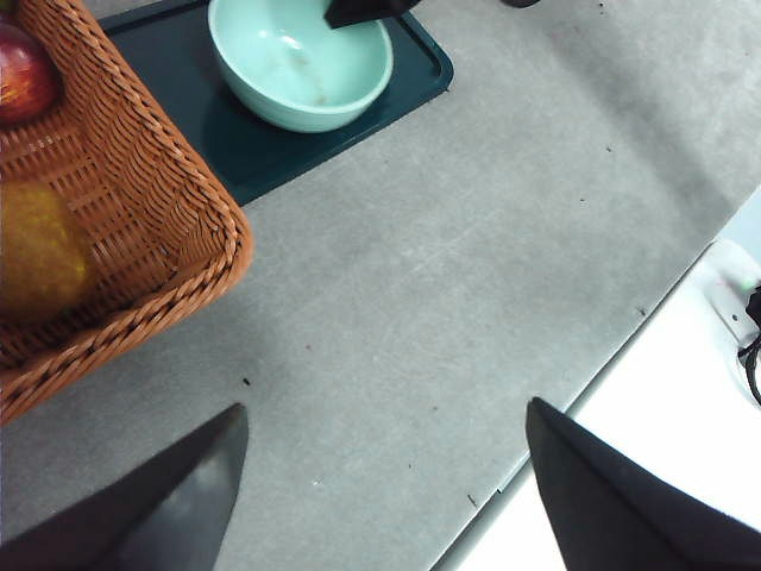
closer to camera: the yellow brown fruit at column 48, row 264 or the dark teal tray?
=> yellow brown fruit
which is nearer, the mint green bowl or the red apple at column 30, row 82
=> red apple
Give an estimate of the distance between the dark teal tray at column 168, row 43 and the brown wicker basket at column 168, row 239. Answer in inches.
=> 6.5
